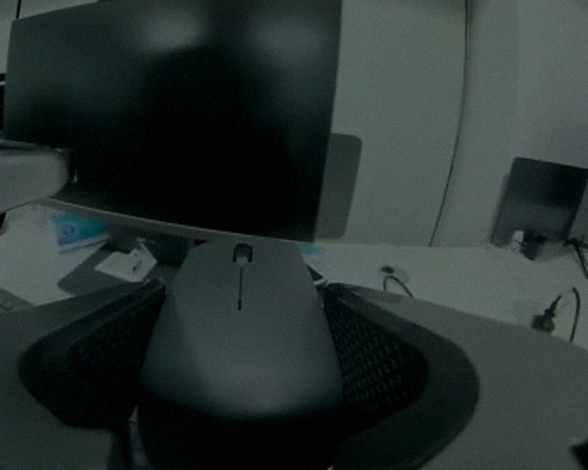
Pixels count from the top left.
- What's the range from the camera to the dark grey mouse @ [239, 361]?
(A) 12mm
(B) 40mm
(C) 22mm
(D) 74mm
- D
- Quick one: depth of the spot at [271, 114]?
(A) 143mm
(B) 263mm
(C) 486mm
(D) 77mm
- B
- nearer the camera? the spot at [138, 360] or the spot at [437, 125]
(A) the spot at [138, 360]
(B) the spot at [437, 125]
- A
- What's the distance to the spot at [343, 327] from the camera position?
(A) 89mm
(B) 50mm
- A
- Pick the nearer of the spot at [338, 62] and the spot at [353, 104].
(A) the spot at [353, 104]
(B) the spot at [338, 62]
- B
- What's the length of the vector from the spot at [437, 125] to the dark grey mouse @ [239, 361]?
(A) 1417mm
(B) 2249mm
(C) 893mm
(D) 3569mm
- C
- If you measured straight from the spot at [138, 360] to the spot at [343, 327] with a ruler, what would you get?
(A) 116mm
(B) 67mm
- B
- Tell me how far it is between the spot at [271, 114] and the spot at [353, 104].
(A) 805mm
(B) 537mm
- B
